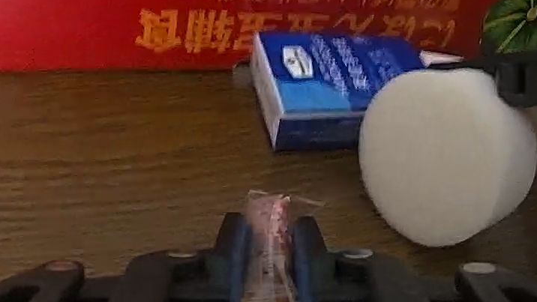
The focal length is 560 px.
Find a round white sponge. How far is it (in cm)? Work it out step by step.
Pixel: (448, 158)
Opposite edges: (401, 75), (487, 226)
Size in the image = √((487 - 401)² + (226 - 75)²) = 174 px
Real size ≈ 5.8 cm
Distance from the camera = focal length × real size / size in the image = 560 × 5.8 / 174 = 18.7 cm
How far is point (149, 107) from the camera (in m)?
0.234
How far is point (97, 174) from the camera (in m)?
0.199
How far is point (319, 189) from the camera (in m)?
0.210
